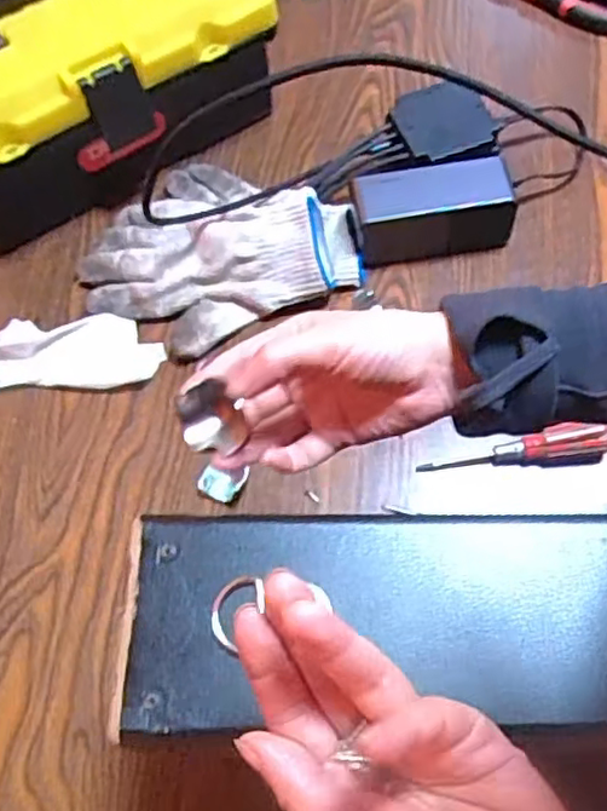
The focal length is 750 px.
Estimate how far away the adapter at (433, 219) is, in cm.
59.9
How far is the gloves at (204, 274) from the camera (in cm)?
59.4
